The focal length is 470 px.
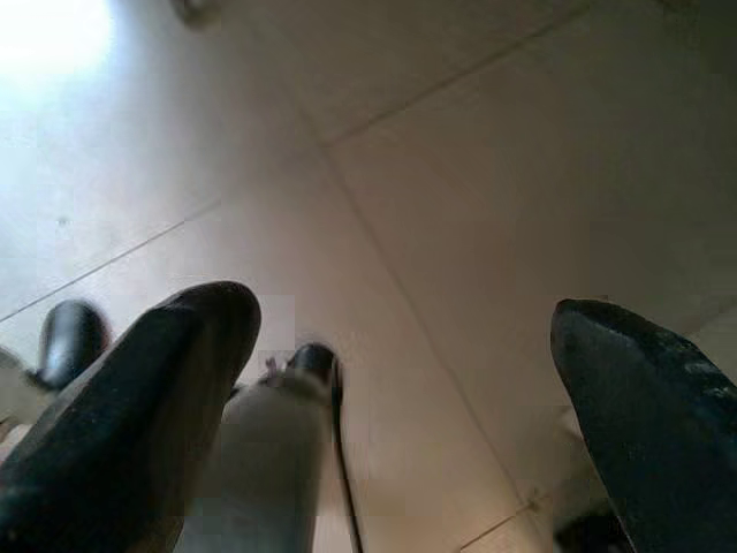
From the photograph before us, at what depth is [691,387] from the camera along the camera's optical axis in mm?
62

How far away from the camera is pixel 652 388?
0.222 ft

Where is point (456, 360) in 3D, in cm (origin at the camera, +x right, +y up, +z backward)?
(12.6, -12.7, -67.0)

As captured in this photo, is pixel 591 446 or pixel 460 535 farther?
pixel 460 535

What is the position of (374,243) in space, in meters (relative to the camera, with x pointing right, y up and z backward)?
(0.008, 0.039, -0.662)

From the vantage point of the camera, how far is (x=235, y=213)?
65.0 centimetres

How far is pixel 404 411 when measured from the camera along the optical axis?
664 mm

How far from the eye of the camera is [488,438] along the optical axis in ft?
2.220

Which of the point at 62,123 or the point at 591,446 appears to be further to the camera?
the point at 62,123

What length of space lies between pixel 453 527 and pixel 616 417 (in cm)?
69.7

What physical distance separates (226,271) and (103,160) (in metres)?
0.227

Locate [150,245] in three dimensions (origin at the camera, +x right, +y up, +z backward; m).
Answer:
(-0.303, 0.035, -0.644)

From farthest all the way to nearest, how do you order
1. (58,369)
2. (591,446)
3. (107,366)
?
1. (58,369)
2. (591,446)
3. (107,366)

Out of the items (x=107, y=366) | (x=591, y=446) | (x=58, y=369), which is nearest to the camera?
(x=107, y=366)

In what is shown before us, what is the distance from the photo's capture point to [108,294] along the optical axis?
2.102 ft

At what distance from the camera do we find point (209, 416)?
0.076 meters

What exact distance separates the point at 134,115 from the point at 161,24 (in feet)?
0.436

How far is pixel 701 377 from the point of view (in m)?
0.064

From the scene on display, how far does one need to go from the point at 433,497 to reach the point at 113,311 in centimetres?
52.2

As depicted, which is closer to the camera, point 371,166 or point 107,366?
point 107,366

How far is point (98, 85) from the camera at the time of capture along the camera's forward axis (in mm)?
641

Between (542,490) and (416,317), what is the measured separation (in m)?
0.320

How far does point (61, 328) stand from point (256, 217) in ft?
0.975
